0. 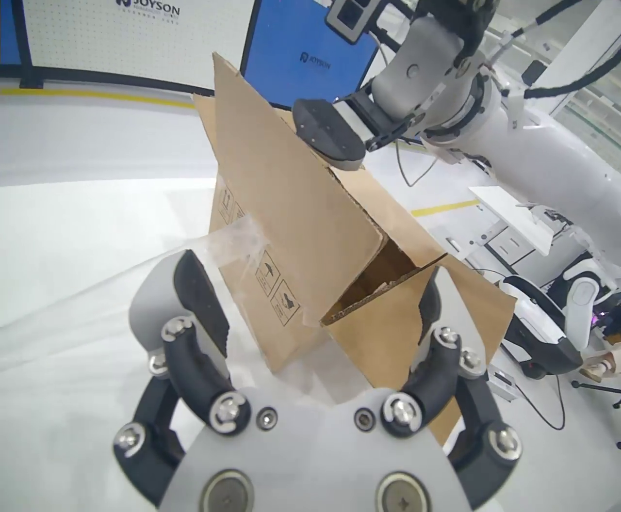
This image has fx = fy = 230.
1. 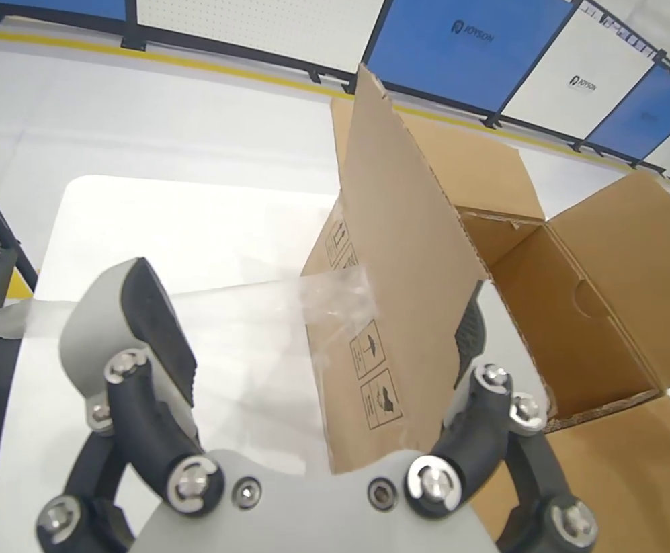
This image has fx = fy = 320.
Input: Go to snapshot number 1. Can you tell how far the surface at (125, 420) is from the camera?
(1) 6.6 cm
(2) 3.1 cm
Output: (1)
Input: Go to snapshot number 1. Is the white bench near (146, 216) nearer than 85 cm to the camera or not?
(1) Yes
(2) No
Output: (1)
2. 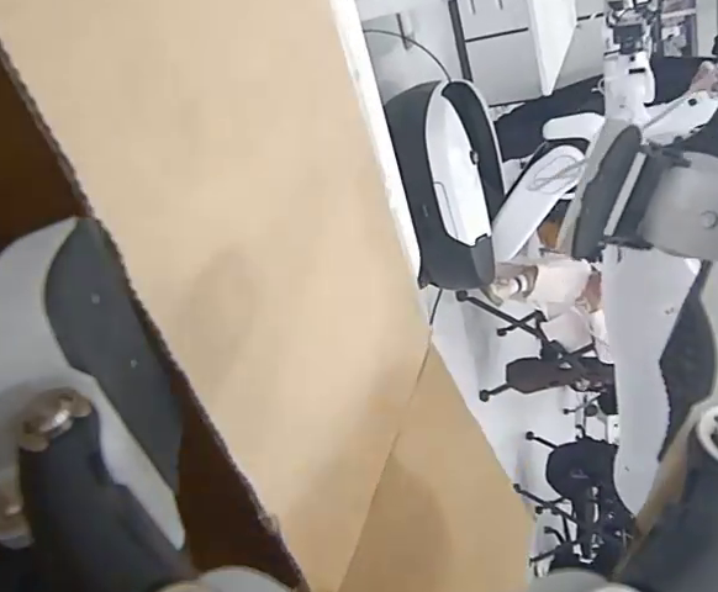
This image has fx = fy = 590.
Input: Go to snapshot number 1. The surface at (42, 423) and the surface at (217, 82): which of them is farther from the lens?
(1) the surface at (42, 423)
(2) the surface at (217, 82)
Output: (2)
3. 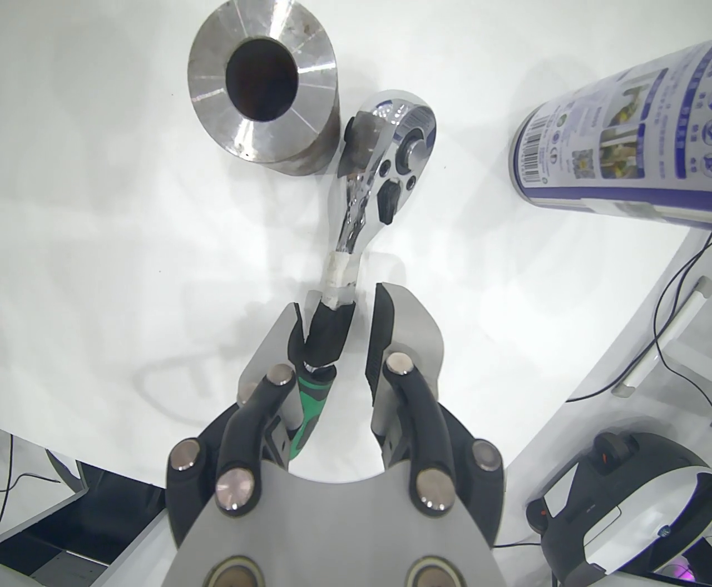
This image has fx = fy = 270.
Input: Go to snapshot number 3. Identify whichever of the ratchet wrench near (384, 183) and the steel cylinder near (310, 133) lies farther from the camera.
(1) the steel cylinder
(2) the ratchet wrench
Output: (2)
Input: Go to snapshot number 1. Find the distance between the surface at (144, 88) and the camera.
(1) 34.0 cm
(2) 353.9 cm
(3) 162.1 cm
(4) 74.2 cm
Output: (3)
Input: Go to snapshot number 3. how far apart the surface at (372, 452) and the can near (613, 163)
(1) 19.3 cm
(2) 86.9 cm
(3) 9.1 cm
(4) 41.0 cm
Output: (1)
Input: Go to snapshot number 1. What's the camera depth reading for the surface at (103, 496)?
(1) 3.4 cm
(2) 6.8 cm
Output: (2)
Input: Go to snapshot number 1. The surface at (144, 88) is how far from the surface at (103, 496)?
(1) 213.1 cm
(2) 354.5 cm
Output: (1)
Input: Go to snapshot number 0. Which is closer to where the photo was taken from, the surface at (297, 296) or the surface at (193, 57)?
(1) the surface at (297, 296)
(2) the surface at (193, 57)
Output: (1)
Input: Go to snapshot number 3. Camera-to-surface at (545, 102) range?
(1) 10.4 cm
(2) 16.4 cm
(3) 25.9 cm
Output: (1)
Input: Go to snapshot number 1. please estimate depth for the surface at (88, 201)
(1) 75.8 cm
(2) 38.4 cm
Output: (2)
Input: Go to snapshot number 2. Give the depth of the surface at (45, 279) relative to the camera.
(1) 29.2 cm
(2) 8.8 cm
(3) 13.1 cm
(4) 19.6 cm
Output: (2)
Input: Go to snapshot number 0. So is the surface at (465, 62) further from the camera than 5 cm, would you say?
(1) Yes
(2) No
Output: (1)
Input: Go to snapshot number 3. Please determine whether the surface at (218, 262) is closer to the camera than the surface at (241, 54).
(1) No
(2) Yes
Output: (1)
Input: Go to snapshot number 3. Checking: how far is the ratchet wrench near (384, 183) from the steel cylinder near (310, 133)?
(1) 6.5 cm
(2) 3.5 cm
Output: (2)
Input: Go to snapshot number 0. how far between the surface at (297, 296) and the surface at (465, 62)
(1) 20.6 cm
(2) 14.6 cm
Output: (1)
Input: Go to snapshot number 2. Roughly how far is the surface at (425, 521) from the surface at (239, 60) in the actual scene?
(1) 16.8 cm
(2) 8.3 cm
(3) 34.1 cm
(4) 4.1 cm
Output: (1)
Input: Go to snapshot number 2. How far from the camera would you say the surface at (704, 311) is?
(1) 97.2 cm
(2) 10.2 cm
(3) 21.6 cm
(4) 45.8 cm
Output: (2)
